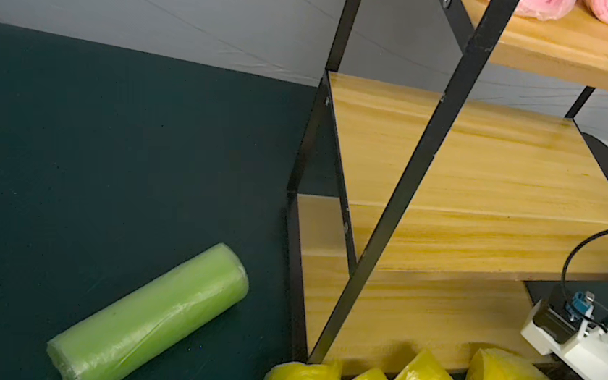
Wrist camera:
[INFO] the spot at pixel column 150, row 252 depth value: 19.9 inches
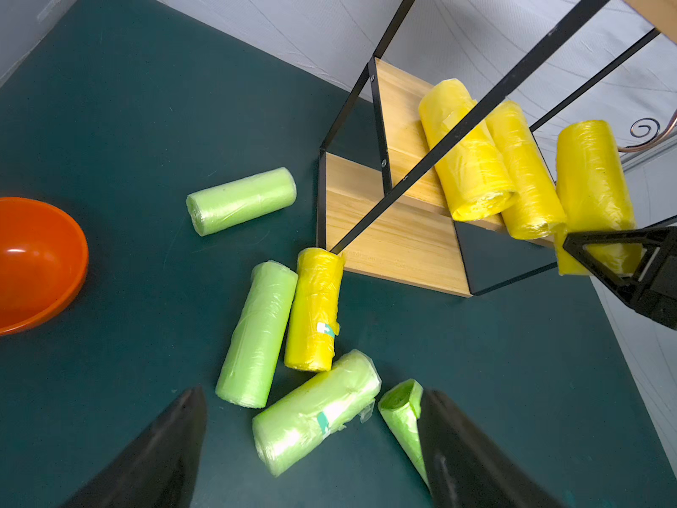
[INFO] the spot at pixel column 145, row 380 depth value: 10.4 inches
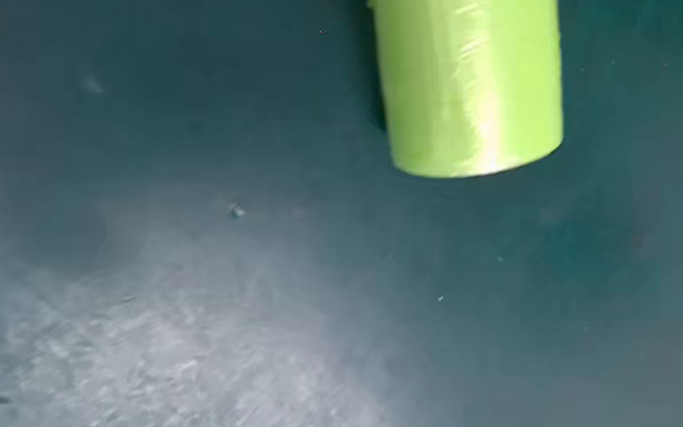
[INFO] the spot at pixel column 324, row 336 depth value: 7.8 inches
